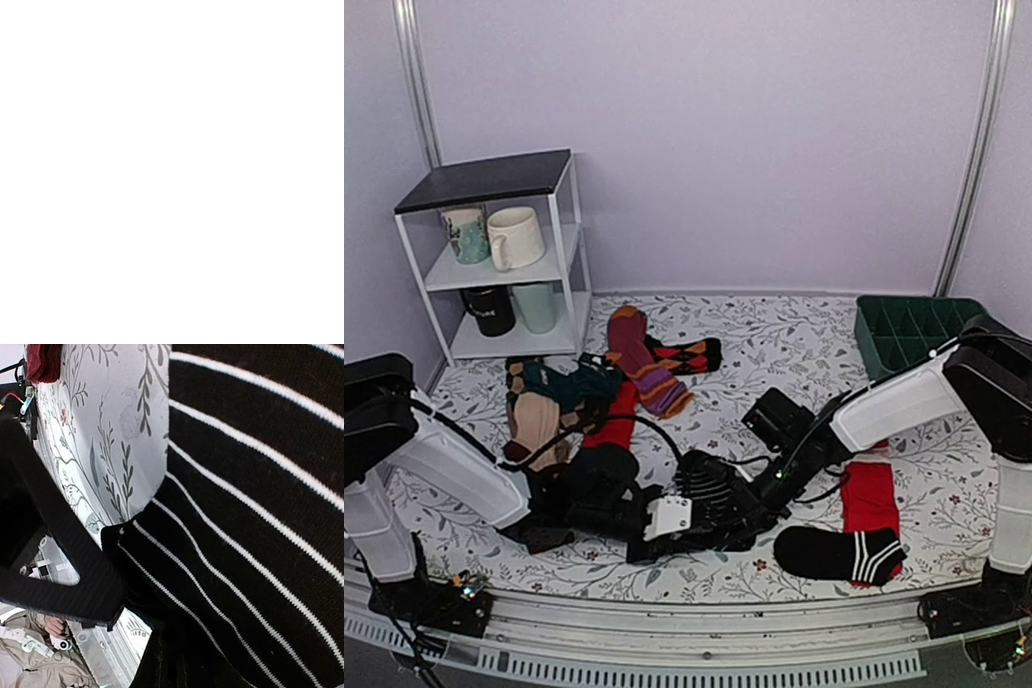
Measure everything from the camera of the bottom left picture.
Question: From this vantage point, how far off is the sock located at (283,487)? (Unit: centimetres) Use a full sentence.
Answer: The sock located at (283,487) sits 4.7 cm from the camera.

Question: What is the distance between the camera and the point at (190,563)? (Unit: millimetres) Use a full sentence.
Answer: The distance between the lens and the point at (190,563) is 79 mm.

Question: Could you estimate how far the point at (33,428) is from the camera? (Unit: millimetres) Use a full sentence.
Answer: From the lens, the point at (33,428) is about 298 mm away.

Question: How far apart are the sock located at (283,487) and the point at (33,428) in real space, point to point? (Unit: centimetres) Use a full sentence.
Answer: A straight line from the sock located at (283,487) to the point at (33,428) would be 35.6 cm long.

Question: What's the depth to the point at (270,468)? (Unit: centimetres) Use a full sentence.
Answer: The z-distance from the camera to the point at (270,468) is 4.9 cm.

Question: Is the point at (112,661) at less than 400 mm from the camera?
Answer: yes

